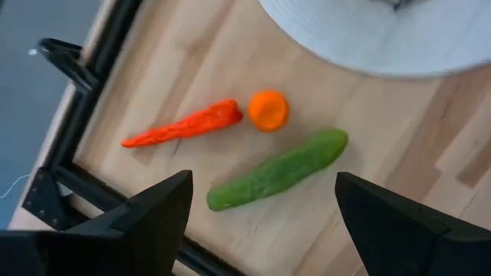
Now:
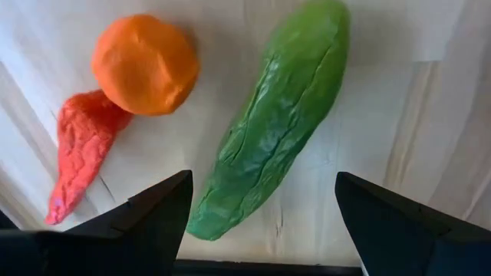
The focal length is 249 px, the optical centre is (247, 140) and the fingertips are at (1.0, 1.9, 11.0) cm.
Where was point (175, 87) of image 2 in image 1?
[278, 123]
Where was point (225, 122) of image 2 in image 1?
[272, 153]
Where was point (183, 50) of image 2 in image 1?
[286, 116]
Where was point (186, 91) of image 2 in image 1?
[277, 128]
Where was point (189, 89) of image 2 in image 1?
[279, 128]
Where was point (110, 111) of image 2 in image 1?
[236, 115]
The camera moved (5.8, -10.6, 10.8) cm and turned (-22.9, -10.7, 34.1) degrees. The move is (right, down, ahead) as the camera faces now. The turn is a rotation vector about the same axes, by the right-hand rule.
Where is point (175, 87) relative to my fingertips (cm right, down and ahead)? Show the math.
In image 1: (278, 123)
Lens distortion: small
With the camera's turn undone = (278, 123) rotated by (22.9, 10.7, -34.1) degrees = (282, -16)
Disparity in x = 282 − 175 = 107 px
Pixels from centre = 282 − 247 = 35 px
Depth = (focal length × move right − pixels from centre × move ahead) / disparity = (249 × 5.8 − 35 × 10.8) / 107 = (1444.2 − 378) / 107 = 1066.2 / 107 = 10.0 cm
Right of the camera = (x − centre x) × depth / focal length = (175 − 247) × 10.0 / 249 = -2.9 cm
Down from the camera = (y − centre y) × depth / focal length = (87 − 140) × 10.0 / 249 = -2.1 cm
From the fingertips = (right, down, depth) − fingertips = (-2.9, -2.1, 10.0) − (1.0, 1.9, 11.0) = (-3.9, -4.0, -1.0) cm
Would the fingertips close on that exact spot? no
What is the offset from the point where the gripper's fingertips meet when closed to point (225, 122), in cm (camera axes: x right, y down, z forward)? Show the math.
In image 1: (272, 153)
Lens distortion: small
With the camera's turn undone = (272, 153) rotated by (22.9, 10.7, -34.1) degrees = (294, 21)
Disparity in y = 21 − 122 = -101 px
Pixels from centre = 21 − 140 = -119 px
Depth = (focal length × move down − pixels from centre × move ahead) / disparity = (249 × (-10.6) − (-119) × 10.8) / (-101) = (-2639.4 − (-1285.2)) / (-101) = -1354.2 / (-101) = 13.4 cm
Right of the camera = (x − centre x) × depth / focal length = (225 − 247) × 13.4 / 249 = -1.2 cm
Down from the camera = (y − centre y) × depth / focal length = (122 − 140) × 13.4 / 249 = -1.0 cm
From the fingertips = (right, down, depth) − fingertips = (-1.2, -1.0, 13.4) − (1.0, 1.9, 11.0) = (-2.2, -2.9, 2.4) cm
Would the fingertips close on that exact spot? no
